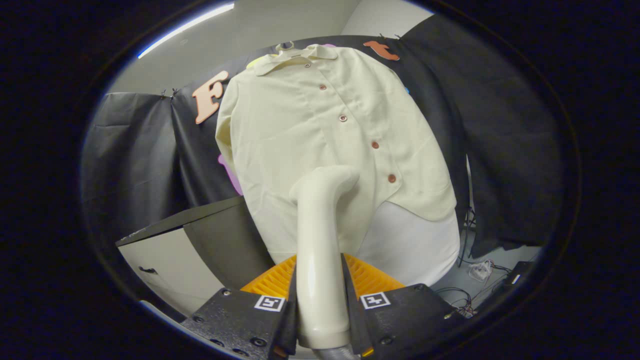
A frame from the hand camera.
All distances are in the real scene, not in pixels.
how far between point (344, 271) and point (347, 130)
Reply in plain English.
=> distance from point (344, 271) to point (347, 130) is roughly 0.261 m
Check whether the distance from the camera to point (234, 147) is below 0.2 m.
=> No.
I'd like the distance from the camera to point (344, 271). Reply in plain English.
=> The distance between the lens and point (344, 271) is 0.108 m.
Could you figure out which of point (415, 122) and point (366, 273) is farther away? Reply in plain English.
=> Seen from the camera, of point (415, 122) and point (366, 273) the further one is point (415, 122).
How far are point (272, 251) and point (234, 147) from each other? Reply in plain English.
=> Point (272, 251) and point (234, 147) are 0.236 m apart.
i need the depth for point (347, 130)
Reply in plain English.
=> The camera sees point (347, 130) at a depth of 0.283 m.
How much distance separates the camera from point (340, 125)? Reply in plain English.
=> From the look of it, point (340, 125) is 0.284 m from the camera.
